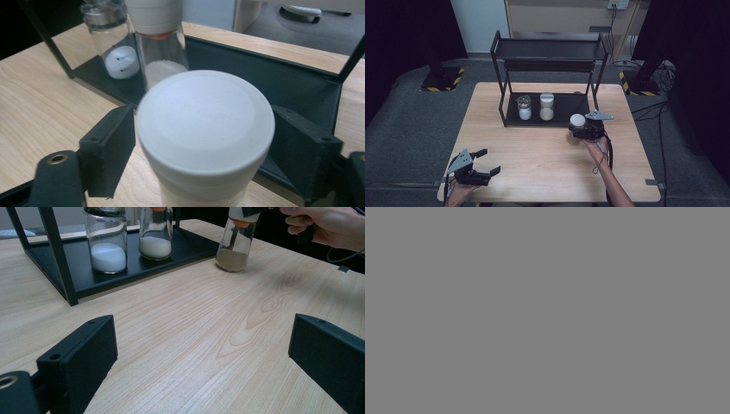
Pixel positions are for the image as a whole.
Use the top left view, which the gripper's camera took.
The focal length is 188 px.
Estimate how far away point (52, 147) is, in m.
0.242
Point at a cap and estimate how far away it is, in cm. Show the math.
Pixel: (206, 117)
Edge pixels: (138, 138), (272, 138)
Size in the image = 272 − 138 = 134 px
Physical size ≈ 5.0 cm
Depth = focal length × physical size / size in the image = 188 × 5.0 / 134 = 7.0 cm
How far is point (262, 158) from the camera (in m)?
0.069
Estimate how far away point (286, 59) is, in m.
0.333
